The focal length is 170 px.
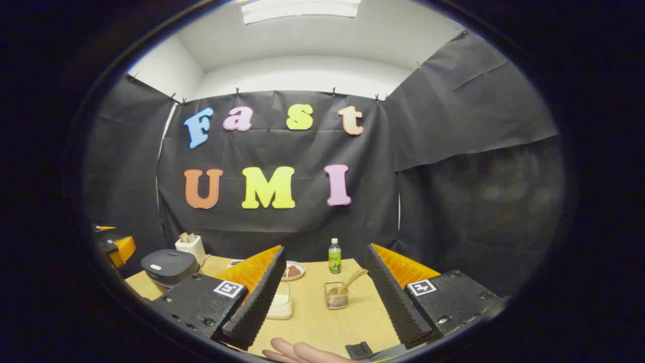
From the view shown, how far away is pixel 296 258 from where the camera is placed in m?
0.992

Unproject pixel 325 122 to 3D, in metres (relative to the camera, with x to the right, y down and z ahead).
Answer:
(0.020, -0.558, 1.203)

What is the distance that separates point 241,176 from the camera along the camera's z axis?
983 mm

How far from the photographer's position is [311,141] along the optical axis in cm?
115.7

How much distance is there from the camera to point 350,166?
3.722 ft

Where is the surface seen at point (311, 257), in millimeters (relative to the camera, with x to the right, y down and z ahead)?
(-83, 571, 1008)

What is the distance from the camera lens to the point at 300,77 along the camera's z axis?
125.1 centimetres

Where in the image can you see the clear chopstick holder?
(336,300)

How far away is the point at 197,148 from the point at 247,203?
0.595m

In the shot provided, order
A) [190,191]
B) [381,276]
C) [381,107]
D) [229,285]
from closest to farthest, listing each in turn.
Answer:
[229,285] < [381,276] < [190,191] < [381,107]

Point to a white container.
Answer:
[279,306]

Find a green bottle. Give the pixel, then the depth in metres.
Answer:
[334,256], 0.718 metres

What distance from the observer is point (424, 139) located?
32.85 inches

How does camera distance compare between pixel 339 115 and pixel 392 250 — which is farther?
pixel 339 115

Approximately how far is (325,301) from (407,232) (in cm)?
79.3

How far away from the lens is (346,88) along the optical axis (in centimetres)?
134.0

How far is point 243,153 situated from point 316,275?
0.973 meters

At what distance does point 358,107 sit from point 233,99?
1082mm

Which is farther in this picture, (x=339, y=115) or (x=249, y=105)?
(x=339, y=115)

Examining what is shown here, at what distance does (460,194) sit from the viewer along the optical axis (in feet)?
1.954
